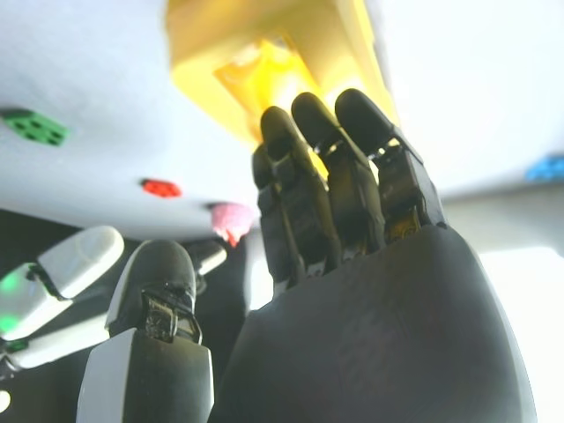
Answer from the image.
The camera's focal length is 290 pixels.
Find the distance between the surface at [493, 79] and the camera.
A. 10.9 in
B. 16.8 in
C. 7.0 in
C

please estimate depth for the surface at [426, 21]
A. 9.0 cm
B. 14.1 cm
B

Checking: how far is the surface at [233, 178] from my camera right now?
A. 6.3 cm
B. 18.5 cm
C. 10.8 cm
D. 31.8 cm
D

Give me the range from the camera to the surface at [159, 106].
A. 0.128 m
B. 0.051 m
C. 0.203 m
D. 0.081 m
C

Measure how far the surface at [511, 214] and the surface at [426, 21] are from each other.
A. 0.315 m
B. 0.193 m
A

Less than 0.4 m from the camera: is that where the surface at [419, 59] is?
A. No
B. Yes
B

